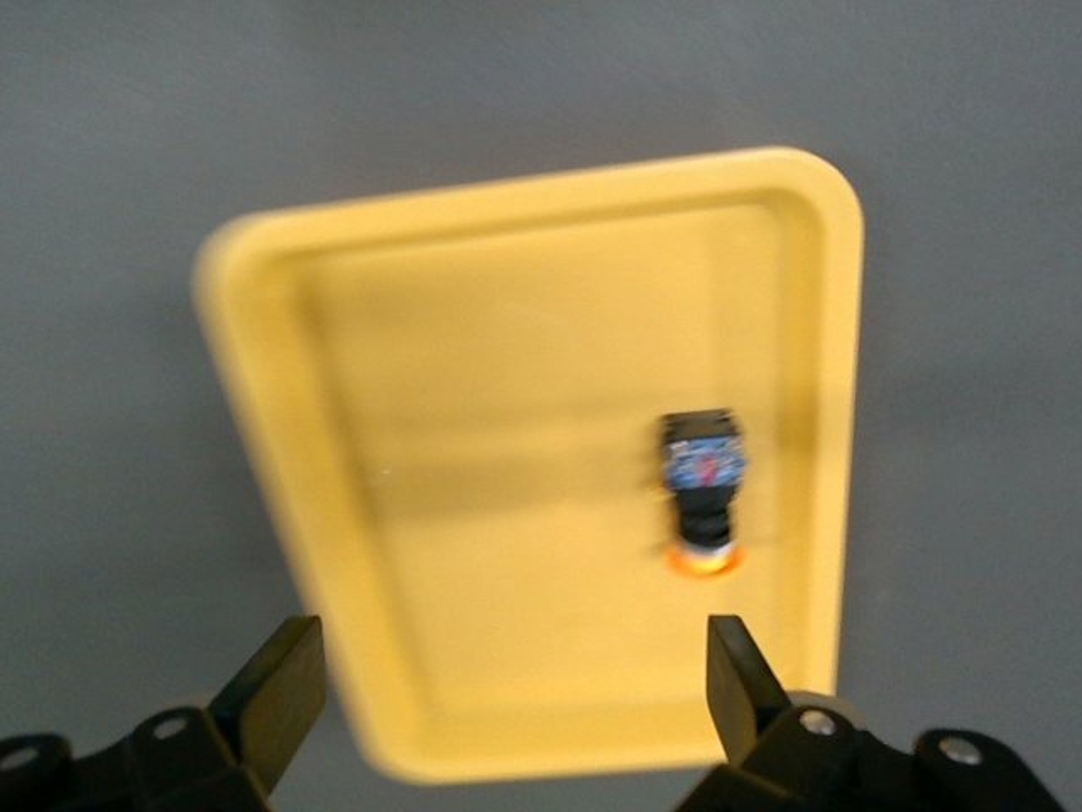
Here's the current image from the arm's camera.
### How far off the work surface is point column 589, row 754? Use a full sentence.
Measured up from the work surface, point column 589, row 754 is at 1 inch.

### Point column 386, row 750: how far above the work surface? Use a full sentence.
Point column 386, row 750 is 1 inch above the work surface.

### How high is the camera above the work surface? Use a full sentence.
The lens's height over the work surface is 11 inches.

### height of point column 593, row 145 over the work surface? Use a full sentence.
Relative to the work surface, the height of point column 593, row 145 is 0 inches.

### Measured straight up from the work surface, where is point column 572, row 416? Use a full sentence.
Relative to the work surface, the height of point column 572, row 416 is 0 inches.

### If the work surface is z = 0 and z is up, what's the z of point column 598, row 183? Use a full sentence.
Measured up from the work surface, point column 598, row 183 is at 1 inch.

